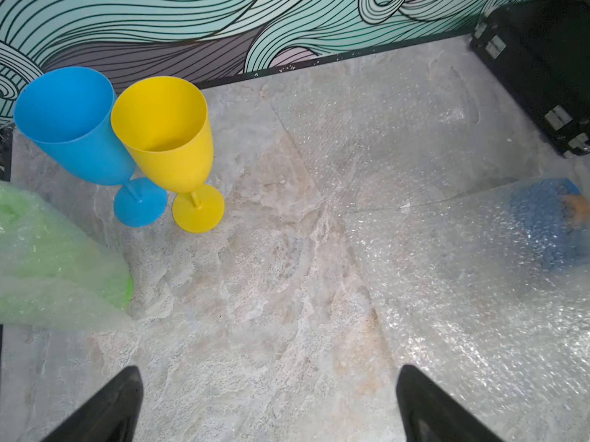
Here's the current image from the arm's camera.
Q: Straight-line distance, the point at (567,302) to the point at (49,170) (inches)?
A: 30 inches
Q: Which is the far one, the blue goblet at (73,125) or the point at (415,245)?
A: The point at (415,245)
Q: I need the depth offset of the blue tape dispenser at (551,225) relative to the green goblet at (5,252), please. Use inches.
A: 11 inches
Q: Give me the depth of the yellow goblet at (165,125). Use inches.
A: 10 inches
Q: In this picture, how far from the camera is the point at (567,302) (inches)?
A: 15 inches
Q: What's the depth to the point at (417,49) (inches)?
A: 22 inches
